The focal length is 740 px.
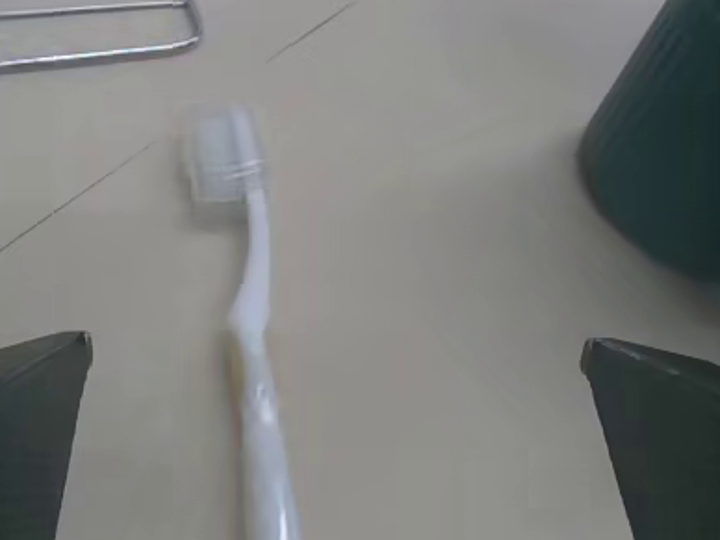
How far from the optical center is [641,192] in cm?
22.4

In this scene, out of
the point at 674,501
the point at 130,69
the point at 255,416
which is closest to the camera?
the point at 674,501

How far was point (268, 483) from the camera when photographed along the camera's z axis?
0.516ft

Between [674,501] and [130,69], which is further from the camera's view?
[130,69]

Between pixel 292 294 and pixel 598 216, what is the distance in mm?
109

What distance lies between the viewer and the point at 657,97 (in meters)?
0.211

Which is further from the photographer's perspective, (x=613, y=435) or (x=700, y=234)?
(x=700, y=234)

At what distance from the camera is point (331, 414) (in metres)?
0.174

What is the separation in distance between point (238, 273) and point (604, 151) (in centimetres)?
12.2

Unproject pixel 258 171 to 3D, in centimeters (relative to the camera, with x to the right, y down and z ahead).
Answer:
(-3.0, -2.9, 21.4)

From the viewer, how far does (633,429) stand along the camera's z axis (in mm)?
92

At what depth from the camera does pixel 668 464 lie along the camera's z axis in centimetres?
8.3

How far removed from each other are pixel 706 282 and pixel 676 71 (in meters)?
0.068

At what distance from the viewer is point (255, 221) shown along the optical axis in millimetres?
202

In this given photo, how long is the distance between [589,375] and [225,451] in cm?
8.9

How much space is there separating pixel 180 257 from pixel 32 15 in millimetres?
114

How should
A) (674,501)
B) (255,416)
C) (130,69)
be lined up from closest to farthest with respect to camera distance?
(674,501)
(255,416)
(130,69)

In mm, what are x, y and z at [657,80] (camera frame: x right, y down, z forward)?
(81, -52, 211)

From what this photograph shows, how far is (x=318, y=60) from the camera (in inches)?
10.10

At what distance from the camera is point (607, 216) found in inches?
9.51

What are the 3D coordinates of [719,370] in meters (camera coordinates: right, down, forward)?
(0.038, 0.011, 0.082)

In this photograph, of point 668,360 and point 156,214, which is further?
point 156,214

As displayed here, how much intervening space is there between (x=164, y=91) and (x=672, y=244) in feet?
0.531
